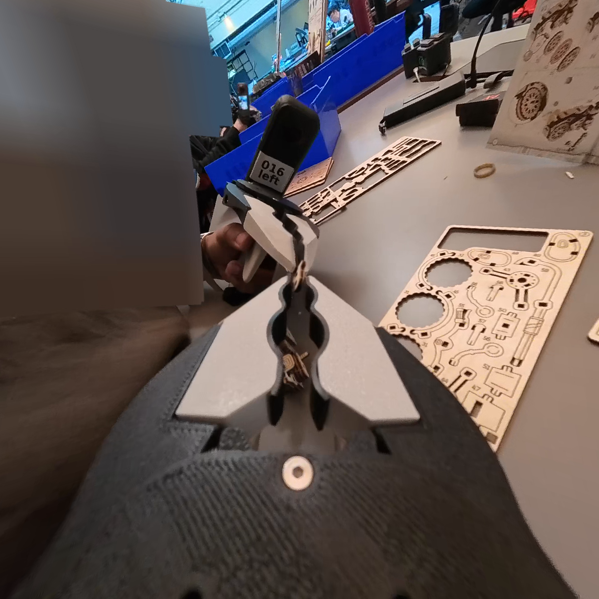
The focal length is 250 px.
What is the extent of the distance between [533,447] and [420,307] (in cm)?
10.1

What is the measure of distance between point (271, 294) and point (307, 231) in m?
0.112

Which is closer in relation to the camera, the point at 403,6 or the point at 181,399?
the point at 181,399

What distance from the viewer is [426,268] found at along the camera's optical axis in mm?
213

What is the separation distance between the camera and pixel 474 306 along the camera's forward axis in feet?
0.568

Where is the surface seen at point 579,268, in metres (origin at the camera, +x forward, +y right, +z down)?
(0.158, 0.176, -0.019)

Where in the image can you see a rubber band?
[484, 170]

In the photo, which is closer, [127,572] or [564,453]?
[127,572]

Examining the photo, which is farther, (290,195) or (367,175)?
(290,195)

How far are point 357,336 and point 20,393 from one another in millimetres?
226

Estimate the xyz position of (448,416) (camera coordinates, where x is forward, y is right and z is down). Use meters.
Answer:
(0.064, 0.038, 0.030)

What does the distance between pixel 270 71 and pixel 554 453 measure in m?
6.400

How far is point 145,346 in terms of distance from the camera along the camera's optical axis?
255 millimetres

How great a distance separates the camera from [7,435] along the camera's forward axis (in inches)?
5.93

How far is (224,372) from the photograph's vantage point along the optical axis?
0.076m

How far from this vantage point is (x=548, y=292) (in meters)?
0.156

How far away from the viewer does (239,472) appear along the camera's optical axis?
5.0 centimetres

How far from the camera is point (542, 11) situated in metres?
0.199
